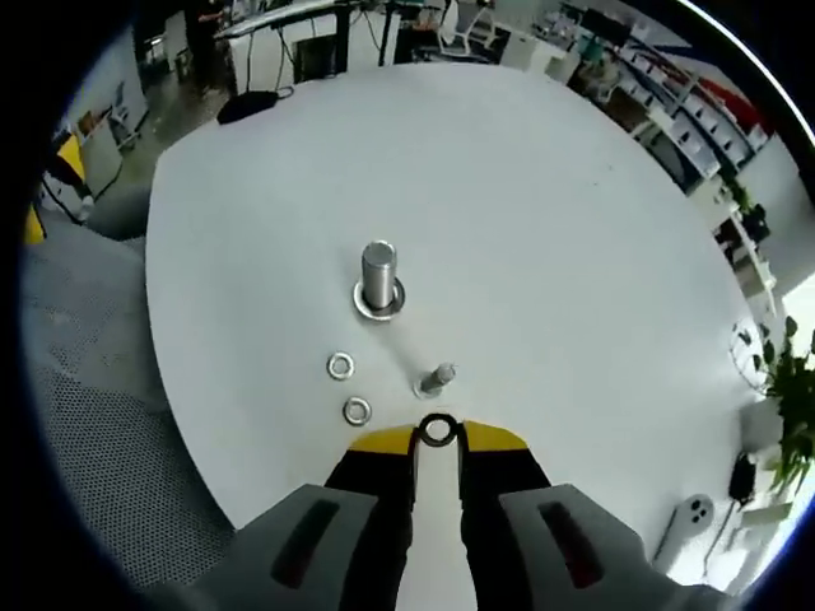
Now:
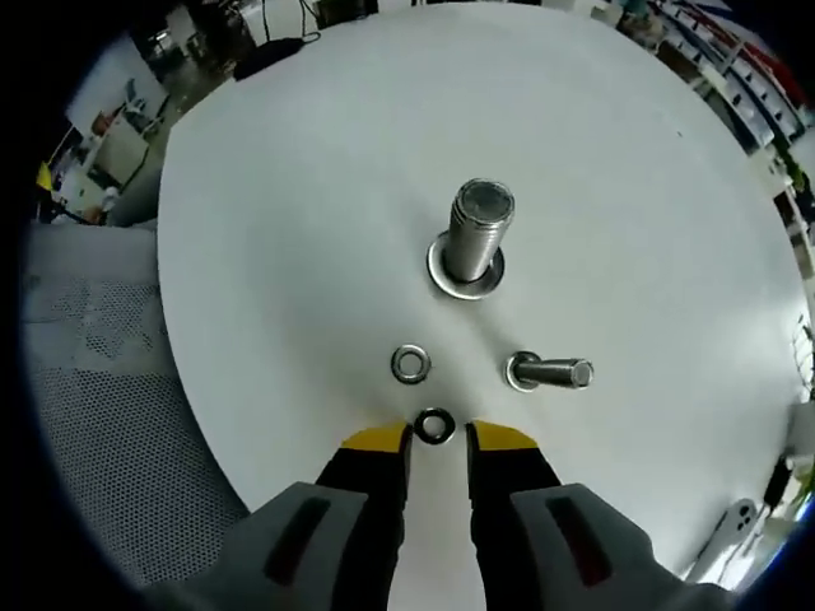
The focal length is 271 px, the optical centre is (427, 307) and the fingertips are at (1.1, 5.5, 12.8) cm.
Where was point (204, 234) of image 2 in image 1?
[188, 263]
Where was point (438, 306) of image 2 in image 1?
[360, 325]
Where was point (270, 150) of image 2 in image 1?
[244, 200]
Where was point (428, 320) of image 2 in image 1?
[353, 335]
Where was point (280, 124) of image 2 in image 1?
[252, 176]
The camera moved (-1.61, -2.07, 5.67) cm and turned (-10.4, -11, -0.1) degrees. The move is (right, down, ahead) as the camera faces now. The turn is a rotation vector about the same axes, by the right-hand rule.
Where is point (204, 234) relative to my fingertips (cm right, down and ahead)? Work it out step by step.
Same point in image 1: (188, 263)
Lens distortion: too large to triangulate
Estimated depth: about 15.0 cm
Right of the camera: about -17.3 cm
Down from the camera: about -5.6 cm
From the fingertips = (right, down, depth) - fingertips = (-17.3, -5.6, 15.0) - (1.1, 5.5, 12.8) = (-18.4, -11.1, 2.2) cm
Between the fingers? no
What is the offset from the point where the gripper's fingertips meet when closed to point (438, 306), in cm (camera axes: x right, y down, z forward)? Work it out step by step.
Same point in image 1: (360, 325)
Lens distortion: small
Corrected for the turn = (360, 325) rotated by (10.4, 11, 0.1) degrees = (413, 276)
Parallax in y = 276 - 306 = -30 px
Pixels from centre = 276 - 307 = -31 px
Depth = (focal length * move down - pixels from centre * move ahead) / parallax = (271 * (-2.07) - (-31) * 5.67) / (-30) = (-560.97 - (-175.77)) / (-30) = -385.2 / (-30) = 12.8 cm
Right of the camera = (x - centre x) * depth / focal length = (438 - 427) * 12.8 / 271 = 0.5 cm
Down from the camera = (y - centre y) * depth / focal length = (306 - 307) * 12.8 / 271 = 0.0 cm
From the fingertips = (right, down, depth) - fingertips = (0.5, 0.0, 12.8) - (1.1, 5.5, 12.8) = (-0.6, -5.5, 0.0) cm
Between the fingers? no
